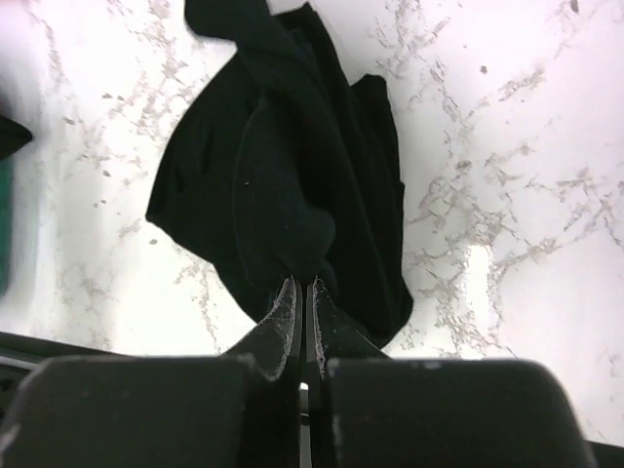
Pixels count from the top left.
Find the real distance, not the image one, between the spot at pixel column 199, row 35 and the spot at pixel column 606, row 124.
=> Roughly 15.3 in
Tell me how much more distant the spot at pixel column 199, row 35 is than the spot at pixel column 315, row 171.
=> Roughly 5.2 in
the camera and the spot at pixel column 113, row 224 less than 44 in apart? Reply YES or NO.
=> YES
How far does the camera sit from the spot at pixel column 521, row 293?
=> Roughly 12.8 in
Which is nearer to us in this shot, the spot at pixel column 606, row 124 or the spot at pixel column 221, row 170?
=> The spot at pixel column 606, row 124
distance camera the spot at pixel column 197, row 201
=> Roughly 15.5 in
